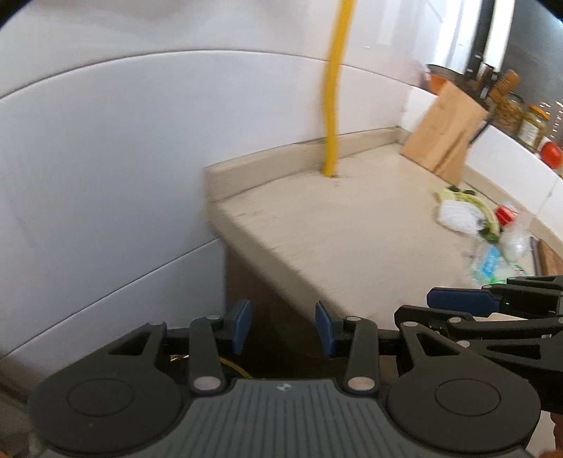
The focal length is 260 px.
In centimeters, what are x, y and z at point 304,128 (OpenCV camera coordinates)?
(3.2, -16.9, 35.6)

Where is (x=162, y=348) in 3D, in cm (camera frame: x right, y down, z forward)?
(-4.1, 3.6, 7.8)

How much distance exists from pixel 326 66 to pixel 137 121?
26.0cm

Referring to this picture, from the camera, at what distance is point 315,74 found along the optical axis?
0.980 feet

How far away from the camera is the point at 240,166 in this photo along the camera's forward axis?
29.4cm

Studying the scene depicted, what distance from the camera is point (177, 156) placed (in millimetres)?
239

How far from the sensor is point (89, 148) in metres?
0.16

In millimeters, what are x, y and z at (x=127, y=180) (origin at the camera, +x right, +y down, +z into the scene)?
(-147, -60, 211)

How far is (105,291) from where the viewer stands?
0.843ft

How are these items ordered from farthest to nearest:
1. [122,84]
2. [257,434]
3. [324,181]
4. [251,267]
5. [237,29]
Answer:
[324,181] > [251,267] > [237,29] > [122,84] > [257,434]

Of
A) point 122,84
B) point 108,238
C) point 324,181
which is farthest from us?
point 324,181

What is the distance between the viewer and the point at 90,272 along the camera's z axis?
0.23m

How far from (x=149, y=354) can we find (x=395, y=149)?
2.110 feet

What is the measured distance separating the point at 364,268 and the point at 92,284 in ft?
0.98

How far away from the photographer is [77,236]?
19.7 cm

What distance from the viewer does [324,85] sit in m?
0.32

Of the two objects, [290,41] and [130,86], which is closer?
[130,86]

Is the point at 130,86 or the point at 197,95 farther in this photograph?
the point at 197,95

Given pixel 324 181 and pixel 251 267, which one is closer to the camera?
pixel 251 267

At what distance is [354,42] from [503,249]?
0.40 m

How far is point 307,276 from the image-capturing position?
9.37 inches

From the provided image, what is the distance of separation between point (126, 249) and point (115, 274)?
0.117 feet

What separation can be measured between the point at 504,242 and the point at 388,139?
0.38m
